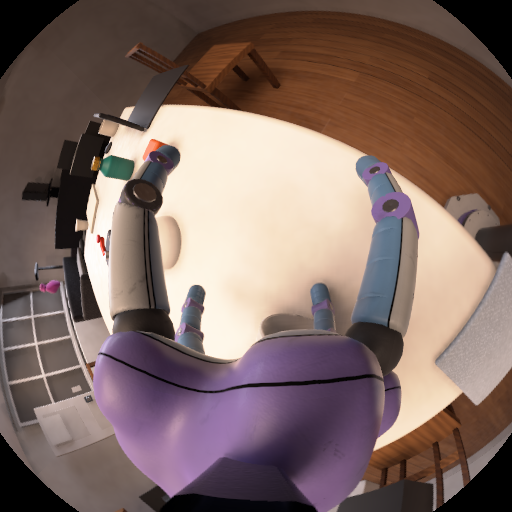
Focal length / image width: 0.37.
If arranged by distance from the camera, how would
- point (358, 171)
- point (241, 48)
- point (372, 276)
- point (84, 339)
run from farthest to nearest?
point (84, 339), point (241, 48), point (358, 171), point (372, 276)

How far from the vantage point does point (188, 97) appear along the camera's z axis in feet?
4.782

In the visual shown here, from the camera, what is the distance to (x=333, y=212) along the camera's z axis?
208 mm

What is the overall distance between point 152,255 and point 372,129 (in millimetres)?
1188

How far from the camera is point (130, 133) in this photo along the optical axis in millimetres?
519

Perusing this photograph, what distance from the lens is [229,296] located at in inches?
11.37

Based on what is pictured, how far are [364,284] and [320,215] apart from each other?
6.73 inches

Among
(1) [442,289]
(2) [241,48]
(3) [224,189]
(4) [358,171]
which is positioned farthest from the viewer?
(2) [241,48]

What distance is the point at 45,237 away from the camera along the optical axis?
6.153 ft

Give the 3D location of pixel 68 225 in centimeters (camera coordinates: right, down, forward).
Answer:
(-300.5, -48.9, 189.9)

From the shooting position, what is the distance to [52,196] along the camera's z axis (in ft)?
5.077

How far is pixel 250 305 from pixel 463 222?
0.996 m

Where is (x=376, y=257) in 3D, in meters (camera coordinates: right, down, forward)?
(0.046, 0.001, 0.061)

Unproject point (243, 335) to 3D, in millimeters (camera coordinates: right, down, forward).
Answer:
(-20, 126, 280)

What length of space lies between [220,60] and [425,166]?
1311 mm

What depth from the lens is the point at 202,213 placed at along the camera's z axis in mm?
310

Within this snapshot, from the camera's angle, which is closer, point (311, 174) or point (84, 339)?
point (311, 174)

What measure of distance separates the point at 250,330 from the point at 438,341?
27.5 centimetres

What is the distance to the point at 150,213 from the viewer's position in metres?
0.071

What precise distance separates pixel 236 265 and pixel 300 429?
0.263m

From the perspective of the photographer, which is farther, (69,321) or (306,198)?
(69,321)

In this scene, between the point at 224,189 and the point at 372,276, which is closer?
the point at 372,276

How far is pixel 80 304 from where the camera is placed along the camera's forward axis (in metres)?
1.871
